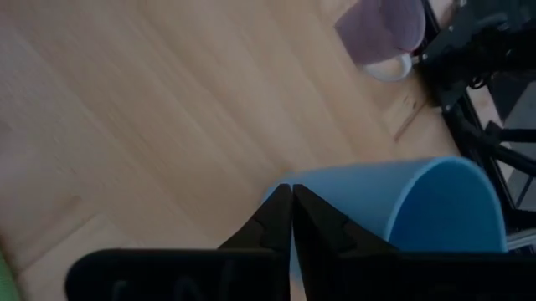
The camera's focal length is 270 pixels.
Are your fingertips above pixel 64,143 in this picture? no
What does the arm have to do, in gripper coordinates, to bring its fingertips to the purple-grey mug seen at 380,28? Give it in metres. right: 0.118, up: 0.086 and forward: 0.248
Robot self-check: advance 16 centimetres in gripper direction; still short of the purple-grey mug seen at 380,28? yes
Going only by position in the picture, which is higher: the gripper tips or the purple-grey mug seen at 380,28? the purple-grey mug seen at 380,28
